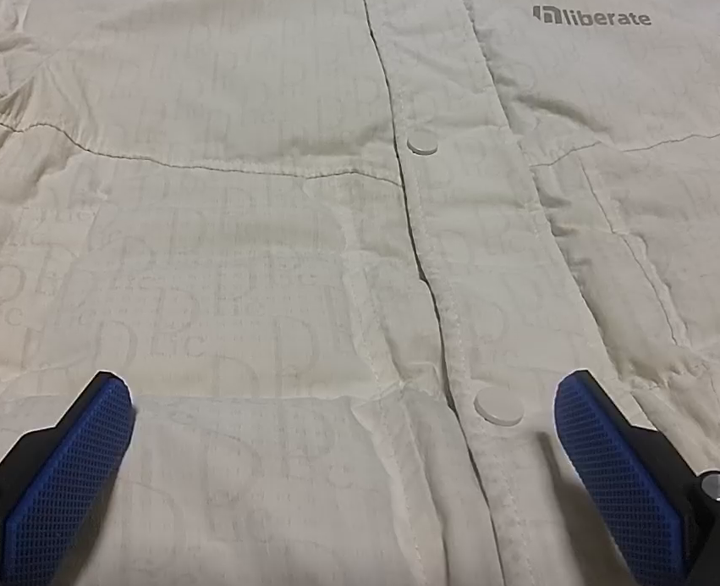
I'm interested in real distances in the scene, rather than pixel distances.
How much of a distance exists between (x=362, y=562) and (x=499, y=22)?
292 millimetres

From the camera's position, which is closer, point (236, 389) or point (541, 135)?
point (236, 389)

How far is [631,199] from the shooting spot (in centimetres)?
21.1

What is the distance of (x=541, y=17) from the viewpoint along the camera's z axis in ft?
0.913

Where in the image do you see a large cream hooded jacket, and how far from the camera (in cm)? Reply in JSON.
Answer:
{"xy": [310, 204], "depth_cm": 21.8}

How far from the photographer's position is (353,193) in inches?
8.81

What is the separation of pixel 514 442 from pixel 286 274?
101 millimetres

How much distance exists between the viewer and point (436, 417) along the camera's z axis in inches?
5.60

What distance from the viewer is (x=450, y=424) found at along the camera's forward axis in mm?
142

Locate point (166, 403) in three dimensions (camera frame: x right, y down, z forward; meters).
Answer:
(-0.054, 0.032, 0.137)

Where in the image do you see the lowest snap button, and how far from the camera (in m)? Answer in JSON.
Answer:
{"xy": [497, 406], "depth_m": 0.146}

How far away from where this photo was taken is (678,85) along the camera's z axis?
0.842 ft

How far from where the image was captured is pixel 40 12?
26.0 cm

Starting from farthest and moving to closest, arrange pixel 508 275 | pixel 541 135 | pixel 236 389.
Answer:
pixel 541 135 > pixel 508 275 > pixel 236 389

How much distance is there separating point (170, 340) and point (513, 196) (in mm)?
153

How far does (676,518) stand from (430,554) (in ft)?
0.203

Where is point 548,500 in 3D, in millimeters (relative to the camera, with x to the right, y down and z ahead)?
(50, 56, 124)

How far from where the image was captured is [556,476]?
130mm

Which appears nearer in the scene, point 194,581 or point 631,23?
point 194,581
